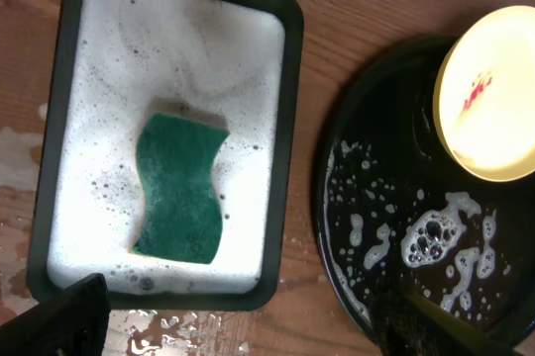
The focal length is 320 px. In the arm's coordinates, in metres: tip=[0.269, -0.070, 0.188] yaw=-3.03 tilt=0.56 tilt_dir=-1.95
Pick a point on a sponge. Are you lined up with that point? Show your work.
Sponge: at (180, 188)
Spot straight below the gripper: (177, 227)
Gap right in the picture ≈ 0.001 m
Gap up in the picture ≈ 0.031 m
Picture right, in the arm's axes = (cos(yaw), sin(yaw)) = (cos(-3.03), sin(-3.03)) = (-0.994, -0.111)
Picture up, in the arm's axes = (-sin(yaw), cos(yaw)) = (0.111, -0.994)
Move = gap right × picture right + gap up × picture up = 0.001 × (-0.994, -0.111) + 0.031 × (0.111, -0.994) = (0.002, -0.031) m
New position = tip + move = (0.269, -0.070) + (0.002, -0.031) = (0.271, -0.101) m
Length of the move = √(0.002² + (-0.031)²) = 0.031 m
Lined up (within 0.02 m)? 0.031 ≥ 0.02, so no
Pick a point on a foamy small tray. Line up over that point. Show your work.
Foamy small tray: at (253, 148)
Spot straight below the gripper: (177, 227)
Gap right in the picture ≈ 0.067 m
Gap up in the picture ≈ 0.068 m
Picture right, in the arm's axes = (cos(yaw), sin(yaw)) = (cos(-3.03), sin(-3.03)) = (-0.994, -0.111)
Picture up, in the arm's axes = (-sin(yaw), cos(yaw)) = (0.111, -0.994)
Move = gap right × picture right + gap up × picture up = 0.067 × (-0.994, -0.111) + 0.068 × (0.111, -0.994) = (-0.059, -0.075) m
New position = tip + move = (0.269, -0.070) + (-0.059, -0.075) = (0.210, -0.145) m
Length of the move = √((-0.059)² + (-0.075)²) = 0.095 m
Lined up to begin with (within 0.02 m)? 0.095 ≥ 0.02, so no
